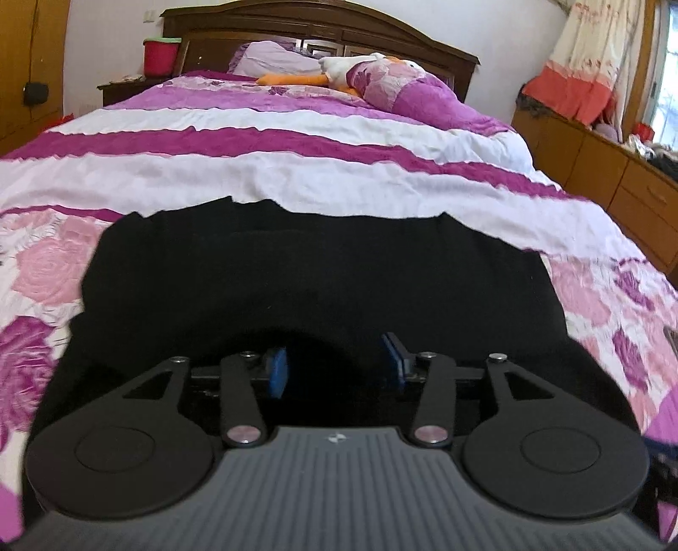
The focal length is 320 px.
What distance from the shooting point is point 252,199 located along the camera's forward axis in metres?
0.343

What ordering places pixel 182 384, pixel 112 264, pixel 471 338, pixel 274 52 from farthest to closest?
pixel 274 52 > pixel 471 338 > pixel 112 264 > pixel 182 384

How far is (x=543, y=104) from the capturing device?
1.712 metres

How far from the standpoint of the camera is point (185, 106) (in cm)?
81.5

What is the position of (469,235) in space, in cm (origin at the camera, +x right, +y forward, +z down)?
(15.8, 36.0, -3.7)

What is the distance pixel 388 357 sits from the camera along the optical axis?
4.79 inches

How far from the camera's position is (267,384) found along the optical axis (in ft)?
0.301

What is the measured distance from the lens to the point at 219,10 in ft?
4.580

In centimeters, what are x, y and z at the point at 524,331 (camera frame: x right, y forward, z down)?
(16.3, 24.0, 5.7)

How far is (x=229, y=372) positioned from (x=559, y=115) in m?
2.406

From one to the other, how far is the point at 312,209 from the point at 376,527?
1.069ft

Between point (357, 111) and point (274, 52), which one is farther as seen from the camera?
point (274, 52)

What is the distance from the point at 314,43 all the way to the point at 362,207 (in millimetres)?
1794

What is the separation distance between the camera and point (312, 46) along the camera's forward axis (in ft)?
5.265

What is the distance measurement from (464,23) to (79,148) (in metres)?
2.350

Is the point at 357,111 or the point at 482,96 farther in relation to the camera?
the point at 482,96

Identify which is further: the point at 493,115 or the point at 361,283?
the point at 493,115

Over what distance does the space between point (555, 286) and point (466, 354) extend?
0.678 feet

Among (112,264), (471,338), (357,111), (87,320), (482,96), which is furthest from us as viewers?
(482,96)

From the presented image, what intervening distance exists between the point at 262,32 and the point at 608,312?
83.81 inches

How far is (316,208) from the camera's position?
0.347 m

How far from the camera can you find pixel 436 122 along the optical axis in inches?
36.46

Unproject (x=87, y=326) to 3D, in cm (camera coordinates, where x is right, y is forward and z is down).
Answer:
(-15.0, 14.2, 3.6)
